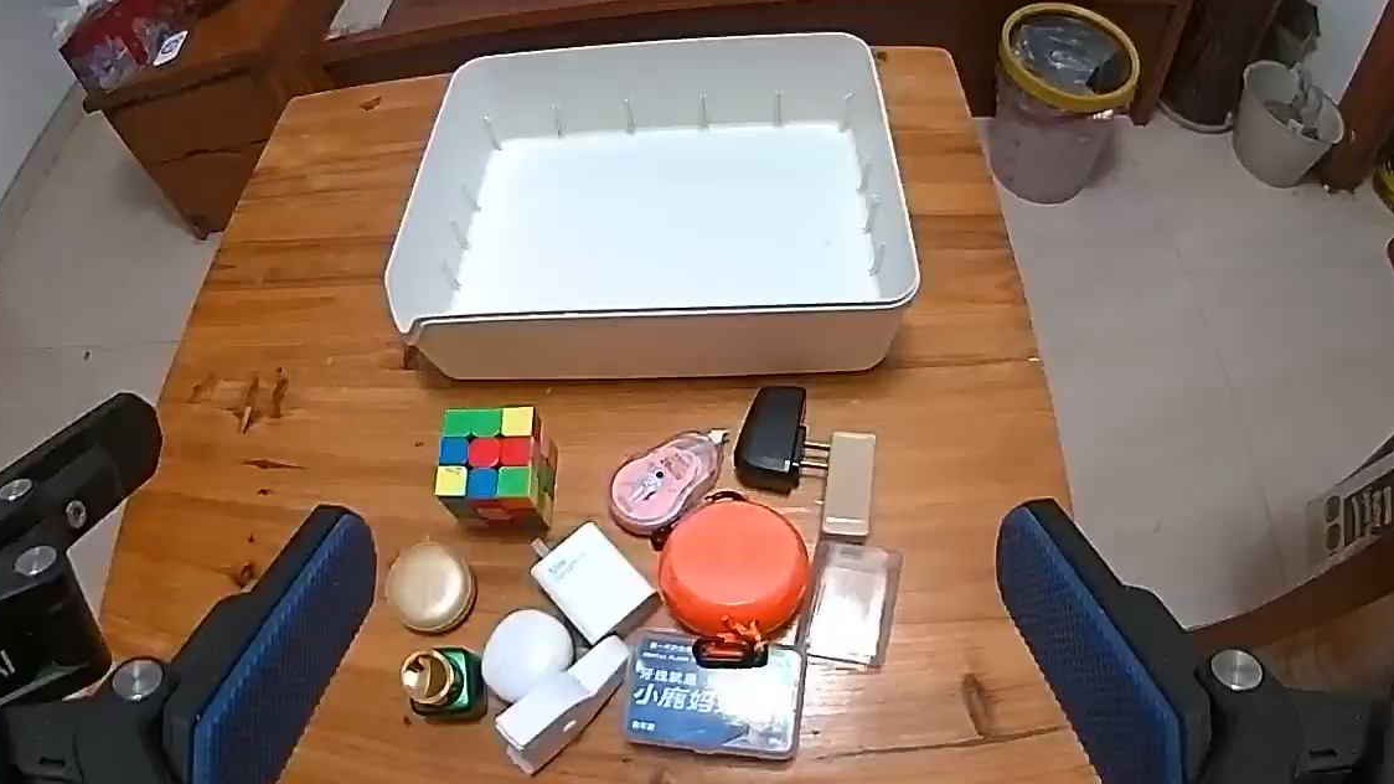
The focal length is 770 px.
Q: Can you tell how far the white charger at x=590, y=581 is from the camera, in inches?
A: 14.9 inches
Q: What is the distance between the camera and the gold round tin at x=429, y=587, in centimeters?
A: 39.1 centimeters
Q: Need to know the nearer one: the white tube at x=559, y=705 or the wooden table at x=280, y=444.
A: the white tube
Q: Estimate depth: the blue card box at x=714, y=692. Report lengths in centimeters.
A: 33.2 centimeters
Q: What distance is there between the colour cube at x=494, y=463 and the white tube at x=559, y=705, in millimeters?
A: 133 millimeters
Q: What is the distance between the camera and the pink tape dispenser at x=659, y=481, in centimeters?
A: 41.8 centimeters
